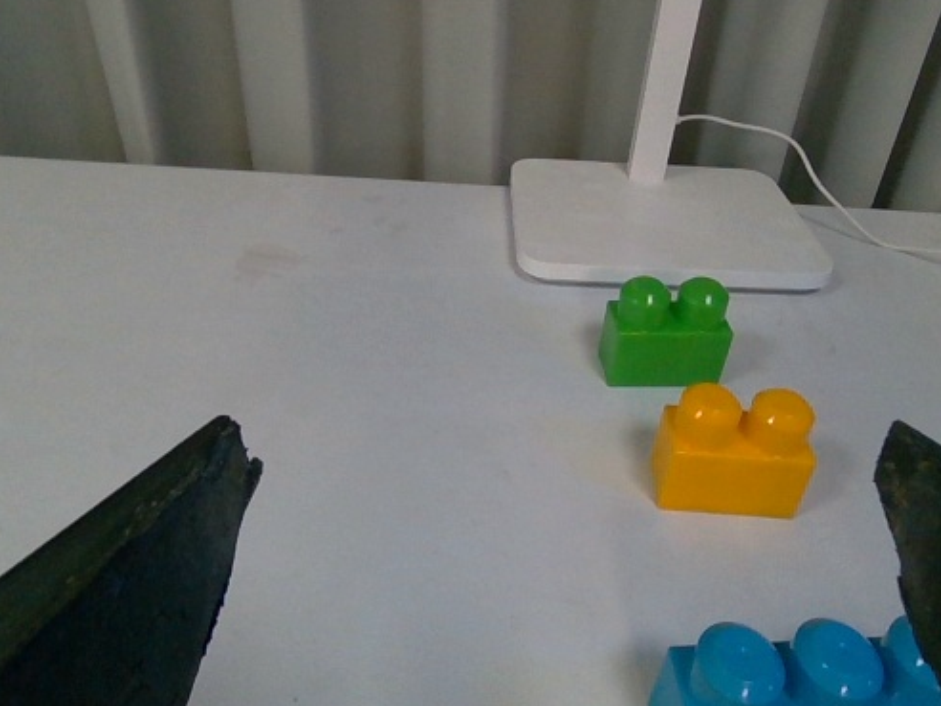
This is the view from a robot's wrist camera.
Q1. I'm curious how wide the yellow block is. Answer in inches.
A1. 2.7 inches

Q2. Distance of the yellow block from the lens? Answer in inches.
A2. 13.0 inches

